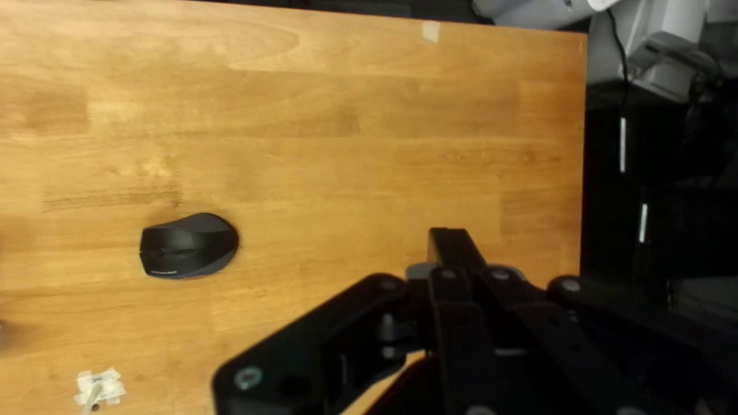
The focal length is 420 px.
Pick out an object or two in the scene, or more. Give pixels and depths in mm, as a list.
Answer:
- mouse (187, 246): 454 mm

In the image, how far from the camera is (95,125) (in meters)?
0.448

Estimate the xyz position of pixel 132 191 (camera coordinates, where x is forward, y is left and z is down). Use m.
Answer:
(0.465, 0.261, -0.020)

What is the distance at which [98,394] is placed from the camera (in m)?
0.473

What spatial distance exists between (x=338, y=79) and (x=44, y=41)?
30.4cm

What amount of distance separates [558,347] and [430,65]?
517mm

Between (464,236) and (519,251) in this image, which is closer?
(464,236)

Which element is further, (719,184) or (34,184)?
(719,184)

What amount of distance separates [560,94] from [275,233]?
454 mm

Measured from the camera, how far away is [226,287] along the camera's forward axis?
0.506 m

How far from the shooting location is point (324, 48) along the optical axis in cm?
51.1

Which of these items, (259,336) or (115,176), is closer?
(115,176)

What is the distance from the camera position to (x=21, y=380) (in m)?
0.452

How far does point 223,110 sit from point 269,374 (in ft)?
1.473

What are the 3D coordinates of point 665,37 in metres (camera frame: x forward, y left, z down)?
(1.072, -0.745, -0.437)

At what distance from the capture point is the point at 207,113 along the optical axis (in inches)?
18.90

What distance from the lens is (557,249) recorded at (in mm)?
649

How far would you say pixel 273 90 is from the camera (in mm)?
499
